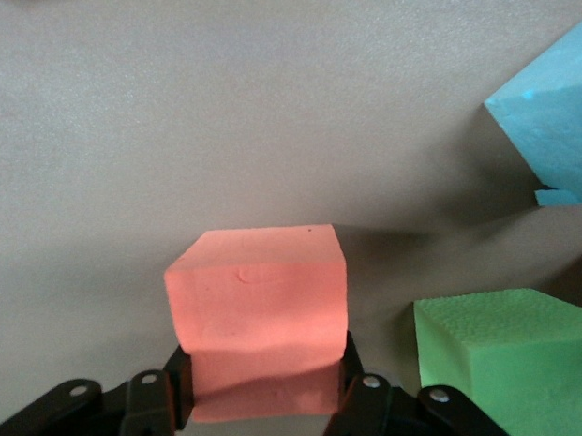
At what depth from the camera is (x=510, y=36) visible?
160 millimetres

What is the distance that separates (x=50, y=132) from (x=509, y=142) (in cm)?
21.6

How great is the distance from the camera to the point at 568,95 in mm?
117

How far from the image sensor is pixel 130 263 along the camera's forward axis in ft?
0.60

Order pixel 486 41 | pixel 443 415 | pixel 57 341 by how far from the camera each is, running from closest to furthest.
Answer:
pixel 443 415
pixel 486 41
pixel 57 341

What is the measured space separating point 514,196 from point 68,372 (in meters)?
0.25

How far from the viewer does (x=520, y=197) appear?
175 mm

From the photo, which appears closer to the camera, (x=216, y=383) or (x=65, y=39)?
(x=216, y=383)

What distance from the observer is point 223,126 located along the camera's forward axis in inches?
6.65

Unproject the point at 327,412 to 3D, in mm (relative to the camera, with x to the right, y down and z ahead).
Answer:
(13, 72, 132)

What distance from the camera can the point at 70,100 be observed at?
0.17m

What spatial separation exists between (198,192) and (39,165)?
0.08 m

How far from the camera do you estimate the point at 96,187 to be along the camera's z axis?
17.5cm

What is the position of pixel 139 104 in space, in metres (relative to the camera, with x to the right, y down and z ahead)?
(-0.070, -0.052, 0.167)

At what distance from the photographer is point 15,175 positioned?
0.570 ft

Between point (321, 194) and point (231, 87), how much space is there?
6.5 cm

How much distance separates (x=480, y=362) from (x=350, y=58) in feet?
0.44

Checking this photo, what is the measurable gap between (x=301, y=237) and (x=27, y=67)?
0.477 ft

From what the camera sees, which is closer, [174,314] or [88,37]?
[174,314]

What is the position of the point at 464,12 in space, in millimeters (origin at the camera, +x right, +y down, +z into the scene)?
(76, -90, 158)

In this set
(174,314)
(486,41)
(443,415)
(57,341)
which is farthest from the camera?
(57,341)

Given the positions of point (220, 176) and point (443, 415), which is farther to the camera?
point (220, 176)

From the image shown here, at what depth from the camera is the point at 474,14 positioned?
15.9 centimetres
